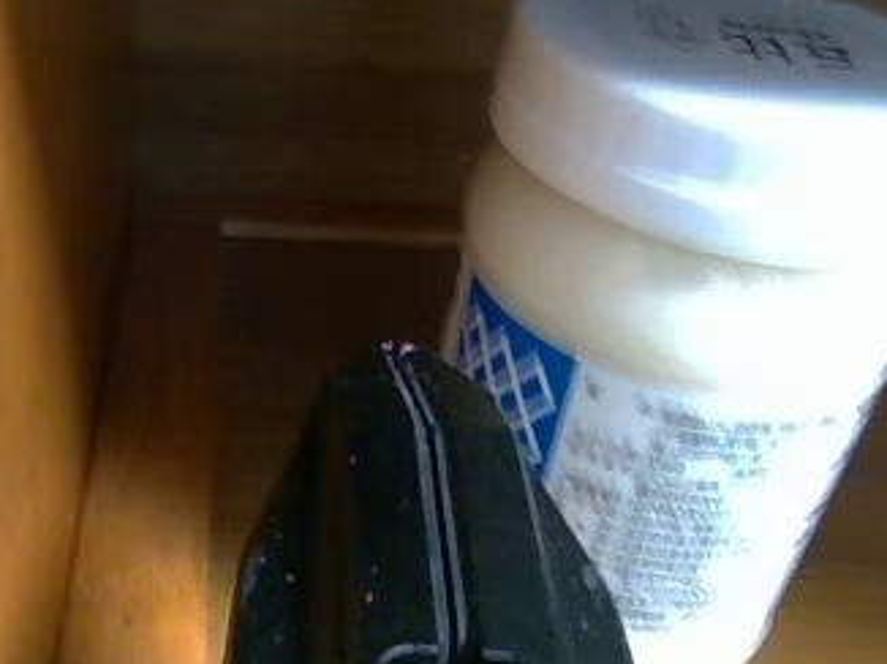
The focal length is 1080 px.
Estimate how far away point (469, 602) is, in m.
0.070
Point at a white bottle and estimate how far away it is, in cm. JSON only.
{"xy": [727, 167], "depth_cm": 11.2}
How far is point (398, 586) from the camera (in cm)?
7.0
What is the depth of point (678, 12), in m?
0.133
